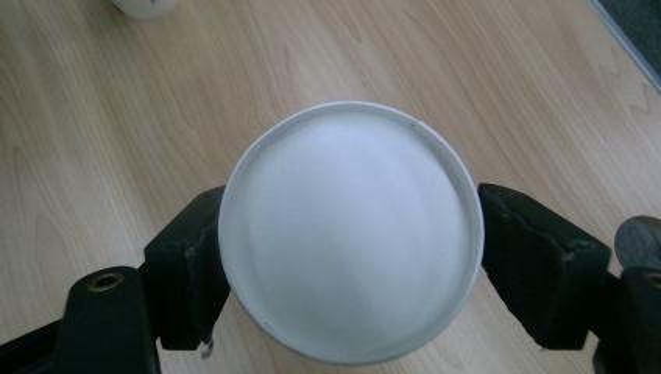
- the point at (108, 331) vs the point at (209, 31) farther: point at (209, 31)
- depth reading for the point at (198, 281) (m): 0.069
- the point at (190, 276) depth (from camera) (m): 0.066
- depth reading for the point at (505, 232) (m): 0.082
